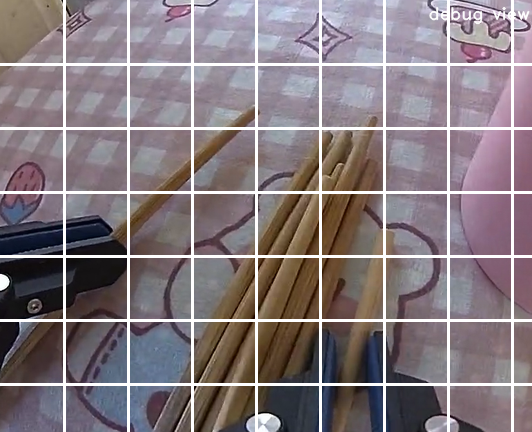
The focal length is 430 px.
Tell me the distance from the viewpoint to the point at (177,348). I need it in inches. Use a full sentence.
Relative to the camera, the point at (177,348) sits at a depth of 5.1 inches.
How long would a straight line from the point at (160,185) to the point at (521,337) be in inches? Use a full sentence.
As the crow flies, the point at (160,185) to the point at (521,337) is 5.2 inches.
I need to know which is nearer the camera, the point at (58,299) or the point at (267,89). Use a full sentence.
The point at (58,299) and the point at (267,89) differ in depth, and the closer of them is the point at (58,299).
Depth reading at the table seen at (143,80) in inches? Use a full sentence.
Along the camera's viewing axis, the table seen at (143,80) is 7.3 inches out.
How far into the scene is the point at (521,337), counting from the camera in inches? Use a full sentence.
In camera coordinates, the point at (521,337) has a depth of 4.4 inches.
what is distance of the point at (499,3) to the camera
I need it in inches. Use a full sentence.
The z-distance from the camera to the point at (499,3) is 7.3 inches.
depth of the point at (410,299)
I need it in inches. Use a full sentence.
The point at (410,299) lies at roughly 4.9 inches from the camera.
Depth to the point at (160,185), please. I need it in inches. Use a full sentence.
The z-distance from the camera to the point at (160,185) is 5.8 inches.
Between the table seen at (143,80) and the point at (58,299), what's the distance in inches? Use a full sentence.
The Euclidean distance from the table seen at (143,80) to the point at (58,299) measures 4.4 inches.
